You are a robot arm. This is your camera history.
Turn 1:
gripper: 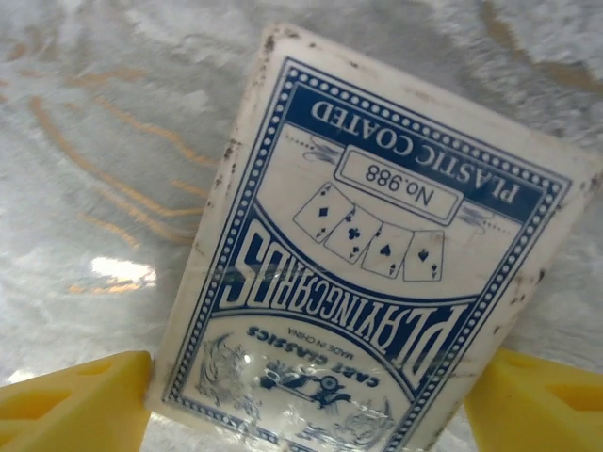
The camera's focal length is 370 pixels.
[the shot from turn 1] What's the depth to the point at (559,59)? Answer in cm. 7.6cm
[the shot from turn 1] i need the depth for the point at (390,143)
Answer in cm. 6.6cm
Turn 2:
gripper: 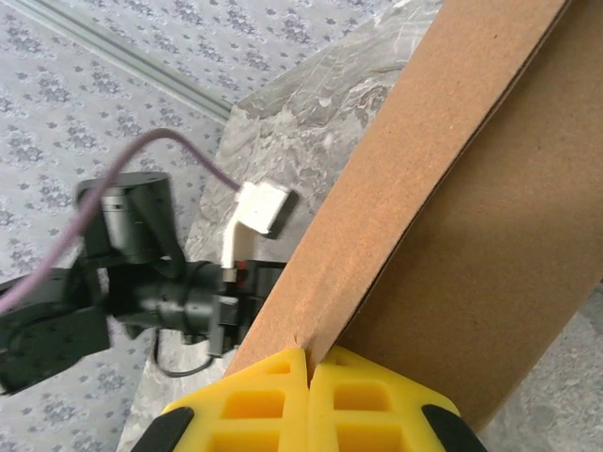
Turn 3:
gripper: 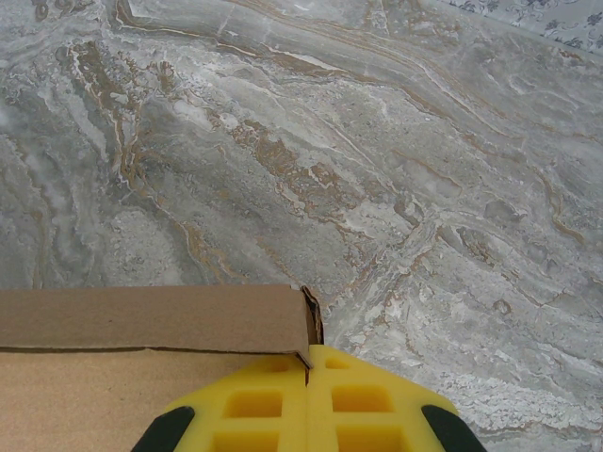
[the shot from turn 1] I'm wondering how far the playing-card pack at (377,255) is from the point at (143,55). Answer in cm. 6.9cm
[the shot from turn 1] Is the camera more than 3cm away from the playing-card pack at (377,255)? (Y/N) Y
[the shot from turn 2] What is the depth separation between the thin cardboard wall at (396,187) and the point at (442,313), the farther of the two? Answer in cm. 2.9cm
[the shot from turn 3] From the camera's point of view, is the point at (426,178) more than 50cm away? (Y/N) N
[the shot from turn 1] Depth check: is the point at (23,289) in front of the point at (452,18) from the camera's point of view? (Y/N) N
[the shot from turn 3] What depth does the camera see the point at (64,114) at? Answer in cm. 29.9cm
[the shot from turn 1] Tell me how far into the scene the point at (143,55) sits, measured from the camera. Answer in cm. 8.4cm
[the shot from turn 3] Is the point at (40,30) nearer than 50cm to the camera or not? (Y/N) Y
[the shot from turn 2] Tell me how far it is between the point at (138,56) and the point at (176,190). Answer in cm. 26.4cm
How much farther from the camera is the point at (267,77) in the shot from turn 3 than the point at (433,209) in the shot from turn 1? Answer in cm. 25.4cm
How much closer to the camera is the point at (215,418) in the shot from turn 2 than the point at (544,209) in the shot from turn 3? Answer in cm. 25.0cm
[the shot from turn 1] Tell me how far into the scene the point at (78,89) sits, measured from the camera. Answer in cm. 8.7cm
